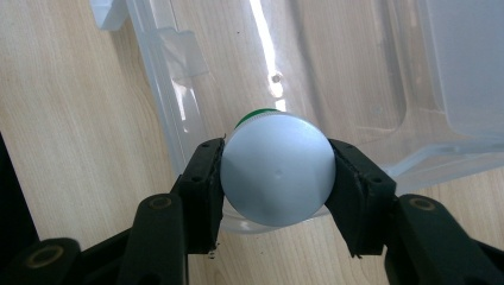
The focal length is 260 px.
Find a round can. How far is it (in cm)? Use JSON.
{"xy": [276, 168], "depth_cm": 8.3}
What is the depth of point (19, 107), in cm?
20.6
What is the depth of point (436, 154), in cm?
23.3
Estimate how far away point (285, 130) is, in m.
0.083
